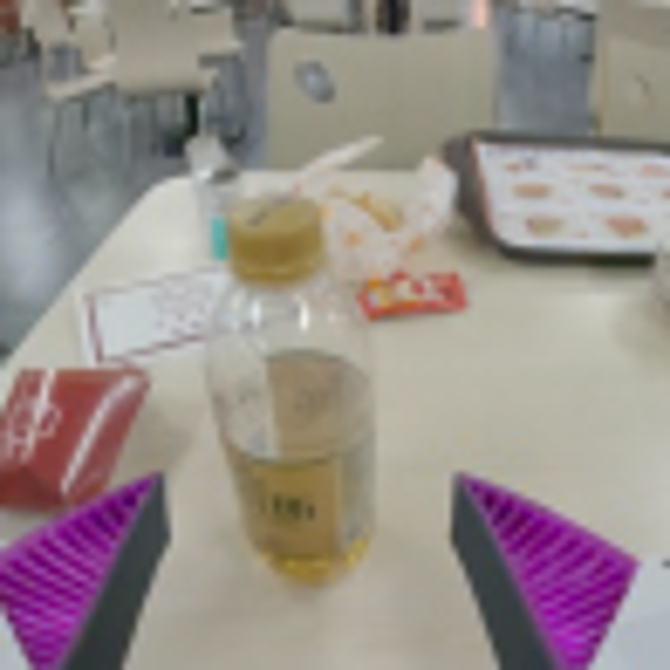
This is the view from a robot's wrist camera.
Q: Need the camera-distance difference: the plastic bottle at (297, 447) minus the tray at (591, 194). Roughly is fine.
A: -379 millimeters
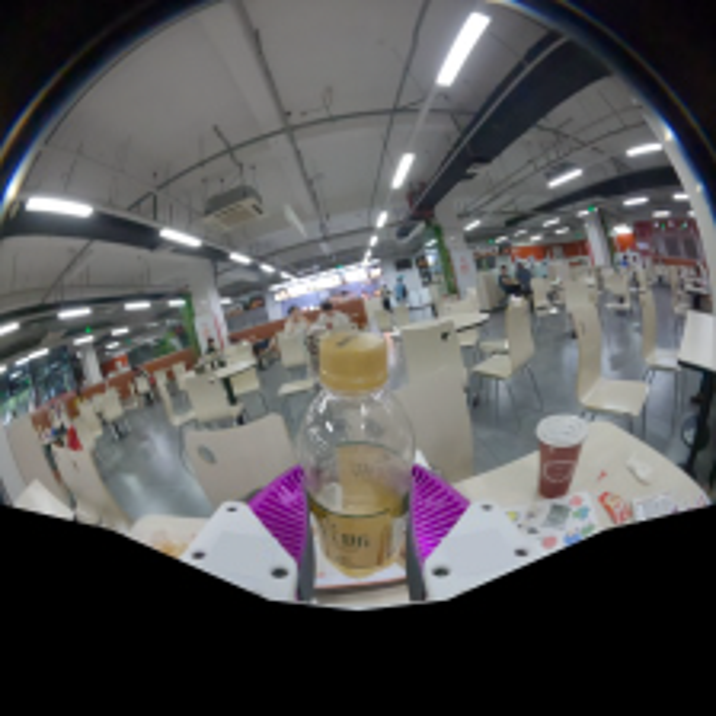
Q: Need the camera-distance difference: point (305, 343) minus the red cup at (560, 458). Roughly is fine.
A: 3787 millimeters
